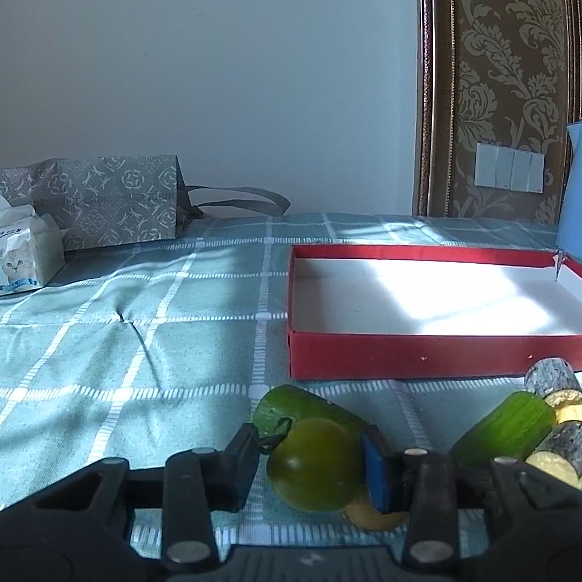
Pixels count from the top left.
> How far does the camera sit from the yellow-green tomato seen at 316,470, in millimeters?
about 130 mm
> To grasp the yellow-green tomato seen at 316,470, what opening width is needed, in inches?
about 1.2 in
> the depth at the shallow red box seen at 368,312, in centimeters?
about 34.7 cm
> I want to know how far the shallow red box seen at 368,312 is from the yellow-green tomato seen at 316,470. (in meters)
about 0.231 m
